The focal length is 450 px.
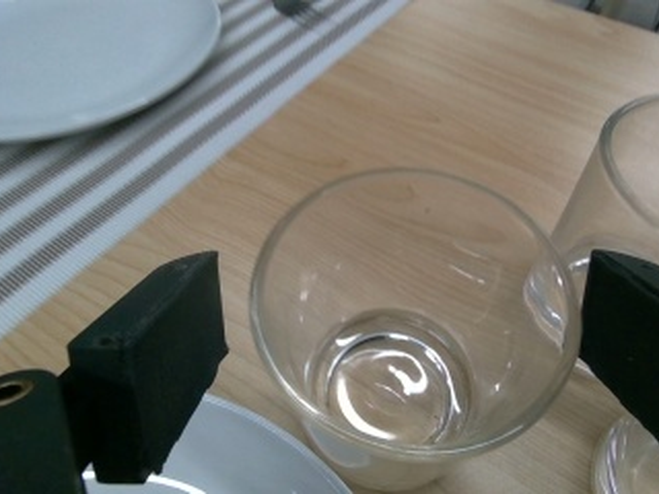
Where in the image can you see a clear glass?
(414, 326)

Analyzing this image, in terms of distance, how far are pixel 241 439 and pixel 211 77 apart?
0.23m

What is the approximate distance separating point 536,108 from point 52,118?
0.922 feet

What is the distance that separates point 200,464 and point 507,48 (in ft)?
1.02

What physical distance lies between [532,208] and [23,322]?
0.771ft

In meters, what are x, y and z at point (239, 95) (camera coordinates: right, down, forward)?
(-0.054, -0.093, 0.278)

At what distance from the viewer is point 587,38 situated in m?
0.31

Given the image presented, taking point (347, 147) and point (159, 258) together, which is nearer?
point (159, 258)

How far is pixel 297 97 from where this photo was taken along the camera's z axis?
27.6cm

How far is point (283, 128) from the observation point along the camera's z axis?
0.26 metres

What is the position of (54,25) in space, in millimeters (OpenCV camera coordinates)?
(-188, -152, 320)

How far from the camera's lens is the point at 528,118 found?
10.23 inches

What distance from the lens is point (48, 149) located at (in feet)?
0.83

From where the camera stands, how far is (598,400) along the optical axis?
16.3cm

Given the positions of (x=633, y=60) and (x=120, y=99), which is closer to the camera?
(x=120, y=99)

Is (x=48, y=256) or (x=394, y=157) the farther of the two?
(x=394, y=157)

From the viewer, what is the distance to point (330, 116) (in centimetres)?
26.5

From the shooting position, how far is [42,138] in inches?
10.20
